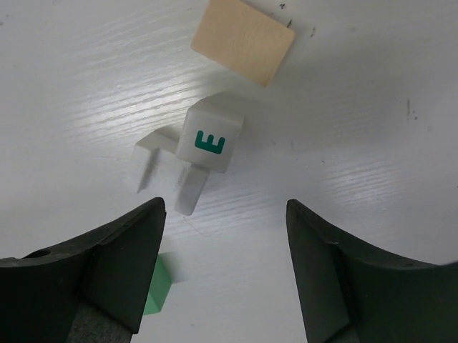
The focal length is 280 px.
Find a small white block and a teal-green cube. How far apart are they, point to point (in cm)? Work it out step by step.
Small white block: at (195, 180), depth ≈ 16.1 cm
Teal-green cube: at (161, 281), depth ≈ 20.9 cm
Difference in the image plane ≈ 8.4 cm
Depth difference = 20.9 - 16.1 = 4.8 cm
Straight-line distance = √(difference in the image plane² + depth difference²) = √(8.4² + 4.8²) = 9.7 cm
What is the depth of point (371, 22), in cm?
14.8
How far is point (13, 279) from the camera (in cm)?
4.9
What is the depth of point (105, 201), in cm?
20.2
